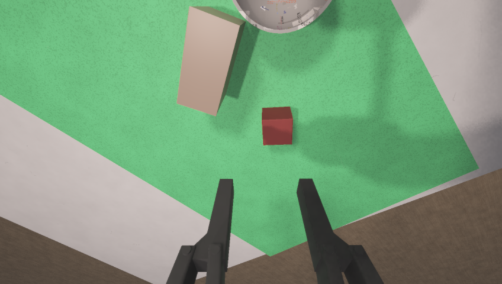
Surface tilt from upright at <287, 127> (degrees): 90
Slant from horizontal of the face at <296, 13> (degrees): 61
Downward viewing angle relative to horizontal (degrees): 56
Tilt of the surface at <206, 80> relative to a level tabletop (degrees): 0
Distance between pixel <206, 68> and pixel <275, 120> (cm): 9
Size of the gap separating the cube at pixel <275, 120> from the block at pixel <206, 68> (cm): 5
